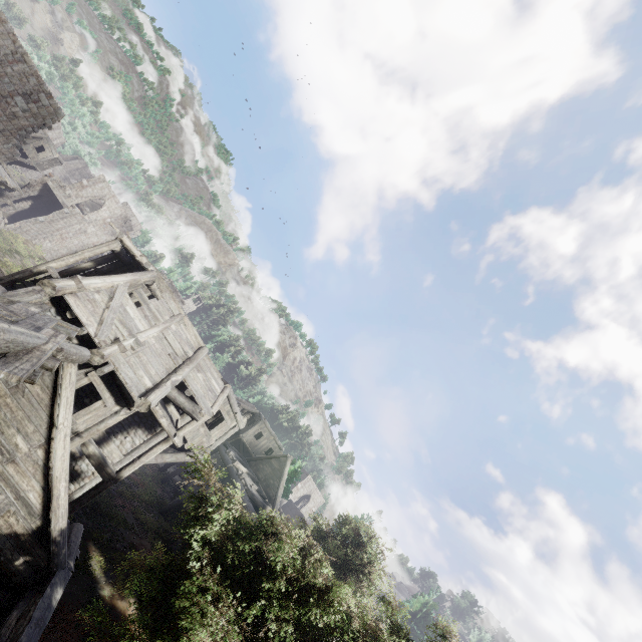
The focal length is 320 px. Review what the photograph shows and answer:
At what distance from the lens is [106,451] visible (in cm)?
1507

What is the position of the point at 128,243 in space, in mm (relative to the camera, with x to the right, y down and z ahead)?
(-9547, -3864, 15953)

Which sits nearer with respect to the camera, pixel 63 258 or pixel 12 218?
pixel 63 258

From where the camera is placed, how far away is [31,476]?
25.0 feet

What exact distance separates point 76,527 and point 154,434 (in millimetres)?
6449

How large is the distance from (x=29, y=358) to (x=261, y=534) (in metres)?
6.24

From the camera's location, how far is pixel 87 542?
47.7 feet

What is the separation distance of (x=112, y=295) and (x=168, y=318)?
3.04m

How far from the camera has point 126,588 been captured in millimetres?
13742

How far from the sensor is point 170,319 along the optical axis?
15.4 m

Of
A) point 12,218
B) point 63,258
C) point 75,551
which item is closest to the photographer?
point 75,551

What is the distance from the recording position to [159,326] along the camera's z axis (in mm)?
14320

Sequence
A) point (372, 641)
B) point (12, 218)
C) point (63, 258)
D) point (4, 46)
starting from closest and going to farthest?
point (372, 641)
point (63, 258)
point (4, 46)
point (12, 218)

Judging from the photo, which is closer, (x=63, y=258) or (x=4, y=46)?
(x=63, y=258)

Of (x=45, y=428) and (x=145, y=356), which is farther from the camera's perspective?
(x=145, y=356)

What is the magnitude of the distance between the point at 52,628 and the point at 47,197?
140ft

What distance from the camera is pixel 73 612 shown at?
38.1ft

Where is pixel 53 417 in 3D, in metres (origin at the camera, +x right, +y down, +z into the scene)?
(-6.49, 2.35, 7.79)

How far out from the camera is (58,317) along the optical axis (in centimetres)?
1070

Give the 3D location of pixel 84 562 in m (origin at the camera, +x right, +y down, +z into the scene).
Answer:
(-9.89, 10.10, 13.44)

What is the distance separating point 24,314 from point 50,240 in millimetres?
42844

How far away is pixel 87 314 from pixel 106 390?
2.73m

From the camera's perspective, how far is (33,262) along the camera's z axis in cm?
3466
